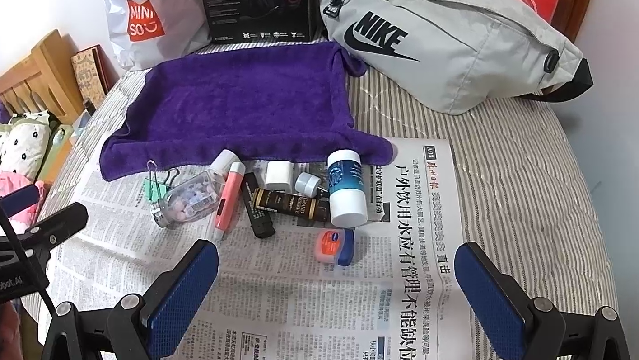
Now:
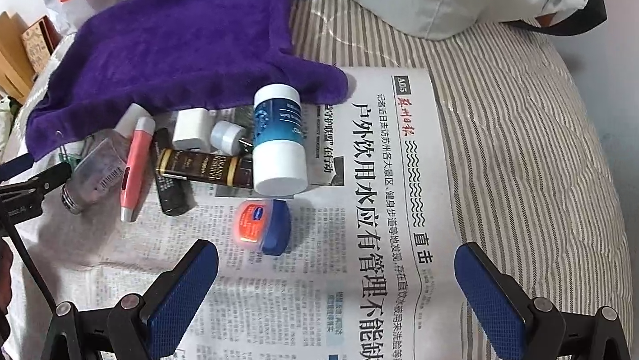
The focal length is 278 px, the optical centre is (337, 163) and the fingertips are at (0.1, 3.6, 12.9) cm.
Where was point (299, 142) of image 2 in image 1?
[363, 191]
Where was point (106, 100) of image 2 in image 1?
[198, 143]
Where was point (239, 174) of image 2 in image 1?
[317, 211]
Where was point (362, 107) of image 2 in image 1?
[402, 168]
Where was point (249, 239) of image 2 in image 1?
[328, 254]
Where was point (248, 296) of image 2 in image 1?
[326, 291]
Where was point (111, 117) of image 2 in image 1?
[199, 156]
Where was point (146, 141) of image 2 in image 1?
[239, 181]
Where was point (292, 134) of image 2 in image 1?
[358, 185]
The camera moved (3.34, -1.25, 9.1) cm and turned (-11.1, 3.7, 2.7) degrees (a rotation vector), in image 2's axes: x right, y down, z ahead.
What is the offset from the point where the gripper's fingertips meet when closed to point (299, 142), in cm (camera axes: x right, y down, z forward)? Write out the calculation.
In image 1: (363, 191)
Lens distortion: small
With the camera's turn undone = (363, 191) rotated by (11.1, -3.7, -2.7) degrees = (345, 136)
Disparity in x = 345 - 299 = 46 px
Pixels from centre = 345 - 337 = 8 px
Depth = (focal length * move right - pixels from centre * move ahead) / disparity = (278 * 3.34 - 8 * 9.1) / 46 = (928.52 - 72.8) / 46 = 855.72 / 46 = 18.6 cm
Right of the camera = (x - centre x) * depth / focal length = (299 - 337) * 18.6 / 278 = -2.5 cm
Down from the camera = (y - centre y) * depth / focal length = (142 - 163) * 18.6 / 278 = -1.4 cm
From the fingertips = (right, down, depth) - fingertips = (-2.5, -1.4, 18.6) - (0.1, 3.6, 12.9) = (-2.6, -5.0, 5.7) cm
Between the fingers? no
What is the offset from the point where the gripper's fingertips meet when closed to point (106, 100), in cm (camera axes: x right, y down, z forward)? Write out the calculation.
In image 1: (198, 143)
Lens distortion: too large to triangulate
Estimated depth ~ 18.7 cm
Right of the camera ~ -21.4 cm
Down from the camera ~ -5.8 cm
From the fingertips = (right, down, depth) - fingertips = (-21.4, -5.8, 18.7) - (0.1, 3.6, 12.9) = (-21.5, -9.4, 5.8) cm
Between the fingers? no
